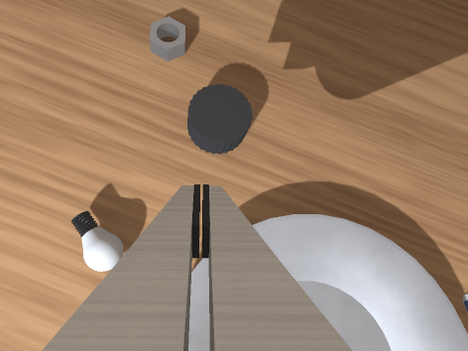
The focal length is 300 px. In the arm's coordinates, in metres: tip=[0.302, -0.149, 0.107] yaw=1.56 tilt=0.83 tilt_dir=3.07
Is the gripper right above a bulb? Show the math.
Bulb: pixel (97, 243)
Where the gripper would land if lowered vertically: (191, 227)
Error right in the picture ~ -0.054 m
Error up in the picture ~ -0.013 m
Picture right, in the arm's axes = (cos(yaw), sin(yaw)) = (cos(1.56), sin(1.56)) = (0.011, 1.000)
Picture up, in the arm's axes = (-sin(yaw), cos(yaw)) = (-1.000, 0.011)
Move = error right * picture right + error up * picture up = -0.054 * (0.011, 1.000) + (-0.013) * (-1.000, 0.011) = (0.012, -0.054) m
Goal = tip + move = (0.302, -0.149) + (0.012, -0.054) = (0.314, -0.203) m
Length of the move = sqrt(0.012**2 + (-0.054)**2) = 0.055 m
Lined up (within 0.02 m)? 0.055 >= 0.02, so no
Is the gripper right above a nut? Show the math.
Nut: pixel (168, 31)
Where the gripper would land if lowered vertically: (191, 227)
Error right in the picture ~ -0.023 m
Error up in the picture ~ 0.149 m
Picture right, in the arm's axes = (cos(yaw), sin(yaw)) = (cos(1.56), sin(1.56)) = (0.011, 1.000)
Picture up, in the arm's axes = (-sin(yaw), cos(yaw)) = (-1.000, 0.011)
Move = error right * picture right + error up * picture up = -0.023 * (0.011, 1.000) + 0.149 * (-1.000, 0.011) = (-0.149, -0.021) m
Goal = tip + move = (0.302, -0.149) + (-0.149, -0.021) = (0.153, -0.170) m
Length of the move = sqrt((-0.149)**2 + (-0.021)**2) = 0.150 m
Lined up (within 0.02 m)? 0.150 >= 0.02, so no
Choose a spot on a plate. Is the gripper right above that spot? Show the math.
Plate: pixel (364, 312)
Where the gripper would land if lowered vertically: (191, 227)
Error right in the picture ~ 0.110 m
Error up in the picture ~ -0.051 m
Picture right, in the arm's axes = (cos(yaw), sin(yaw)) = (cos(1.56), sin(1.56)) = (0.011, 1.000)
Picture up, in the arm's axes = (-sin(yaw), cos(yaw)) = (-1.000, 0.011)
Move = error right * picture right + error up * picture up = 0.110 * (0.011, 1.000) + (-0.051) * (-1.000, 0.011) = (0.052, 0.109) m
Goal = tip + move = (0.302, -0.149) + (0.052, 0.109) = (0.354, -0.040) m
Length of the move = sqrt(0.052**2 + 0.109**2) = 0.121 m
Lined up (within 0.02 m)? 0.121 >= 0.02, so no
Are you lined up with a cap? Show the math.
Cap: pixel (218, 118)
Where the gripper would land if lowered vertically: (191, 227)
Error right in the picture ~ 0.014 m
Error up in the picture ~ 0.068 m
Picture right, in the arm's axes = (cos(yaw), sin(yaw)) = (cos(1.56), sin(1.56)) = (0.011, 1.000)
Picture up, in the arm's axes = (-sin(yaw), cos(yaw)) = (-1.000, 0.011)
Move = error right * picture right + error up * picture up = 0.014 * (0.011, 1.000) + 0.068 * (-1.000, 0.011) = (-0.068, 0.015) m
Goal = tip + move = (0.302, -0.149) + (-0.068, 0.015) = (0.234, -0.134) m
Length of the move = sqrt((-0.068)**2 + 0.015**2) = 0.070 m
Lined up (within 0.02 m)? 0.070 >= 0.02, so no
